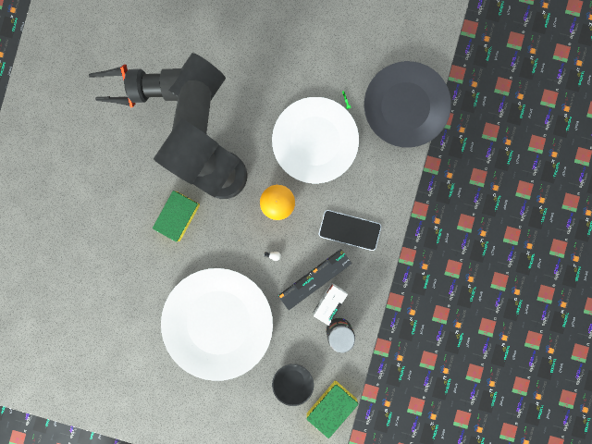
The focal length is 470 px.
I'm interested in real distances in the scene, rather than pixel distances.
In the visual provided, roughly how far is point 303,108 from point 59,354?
0.850 meters

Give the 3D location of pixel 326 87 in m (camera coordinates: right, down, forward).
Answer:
(0.074, -0.329, 1.139)

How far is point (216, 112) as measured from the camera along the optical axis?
114.4 cm

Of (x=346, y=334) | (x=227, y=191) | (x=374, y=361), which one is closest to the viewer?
(x=346, y=334)

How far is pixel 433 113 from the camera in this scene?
1.125 m

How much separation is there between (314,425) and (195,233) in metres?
0.540

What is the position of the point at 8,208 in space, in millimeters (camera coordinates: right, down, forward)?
(-711, -33, 1152)

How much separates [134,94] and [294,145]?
0.379 m

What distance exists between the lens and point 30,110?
1.154 m

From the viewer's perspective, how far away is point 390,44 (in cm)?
113.6

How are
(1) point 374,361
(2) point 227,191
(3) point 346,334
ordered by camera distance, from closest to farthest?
(3) point 346,334 < (2) point 227,191 < (1) point 374,361

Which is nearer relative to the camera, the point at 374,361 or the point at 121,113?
the point at 121,113

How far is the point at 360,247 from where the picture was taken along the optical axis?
1.126 metres

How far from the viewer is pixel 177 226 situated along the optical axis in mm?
1112

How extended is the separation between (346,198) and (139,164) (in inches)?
20.33

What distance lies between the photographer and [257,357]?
3.651 ft

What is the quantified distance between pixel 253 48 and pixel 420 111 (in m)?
0.435

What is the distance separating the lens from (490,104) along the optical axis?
1888mm

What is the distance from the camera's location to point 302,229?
1.136 m

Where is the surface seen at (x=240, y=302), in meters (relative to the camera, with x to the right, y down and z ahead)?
(-0.134, 0.195, 1.134)

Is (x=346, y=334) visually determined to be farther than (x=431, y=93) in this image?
No

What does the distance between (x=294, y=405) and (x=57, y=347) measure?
598mm
